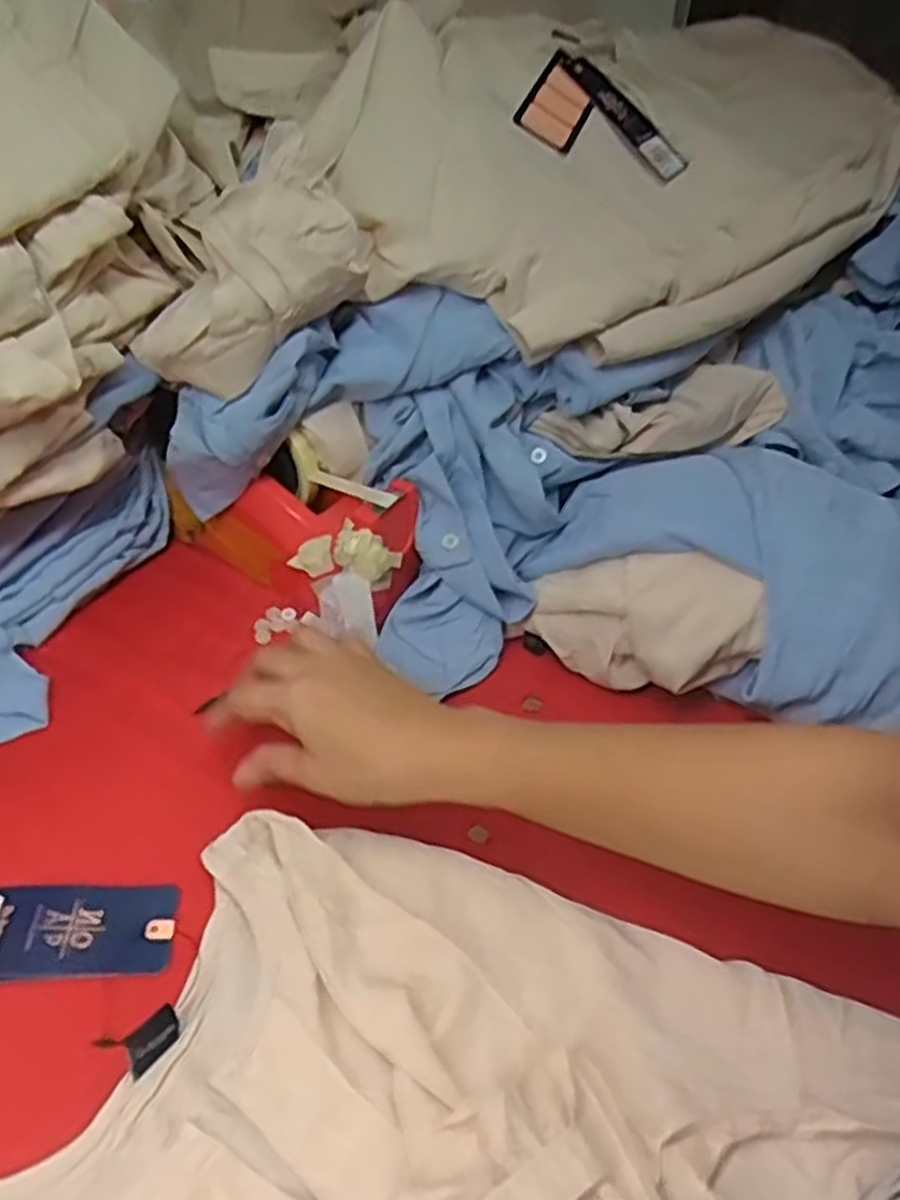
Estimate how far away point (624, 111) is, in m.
0.63
